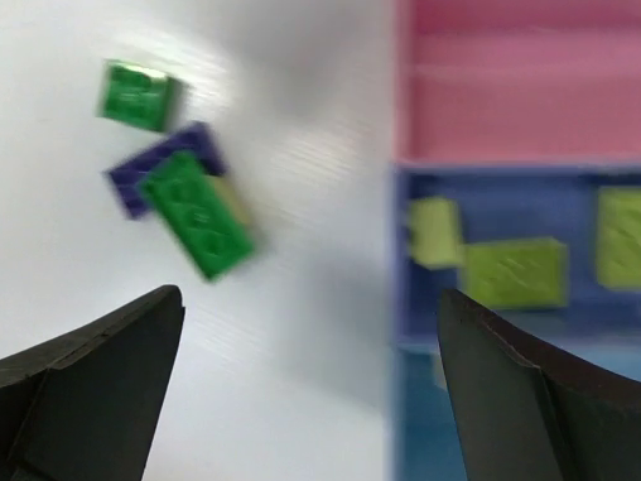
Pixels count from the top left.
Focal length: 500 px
line length the periwinkle box at pixel (543,195) to pixel (133,412): 22.3 cm
estimated 3D distance, pixel (422,312) to the light blue box at pixel (432,441): 7.6 cm
farther from viewpoint pixel (14,124) vs pixel (133,412): pixel (14,124)
the periwinkle box at pixel (543,195) camera range: 25.7 cm
pixel (626,212) vs pixel (51,327) closest: pixel (626,212)
camera-to-light blue box at pixel (432,441) distance: 26.8 cm
